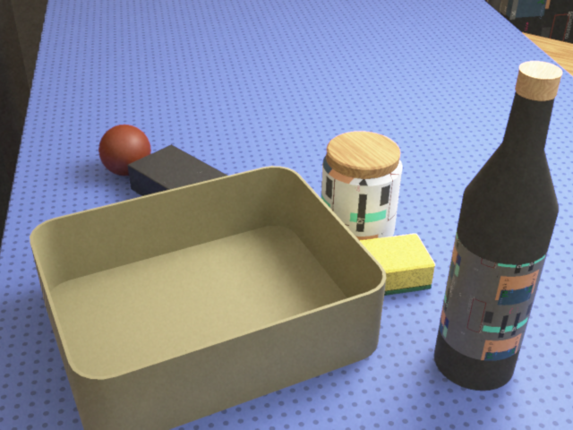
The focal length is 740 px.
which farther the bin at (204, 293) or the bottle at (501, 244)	the bin
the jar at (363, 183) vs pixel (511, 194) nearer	pixel (511, 194)
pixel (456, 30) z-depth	138.5 cm
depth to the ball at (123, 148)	92.3 cm
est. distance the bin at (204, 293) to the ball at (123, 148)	24.9 cm
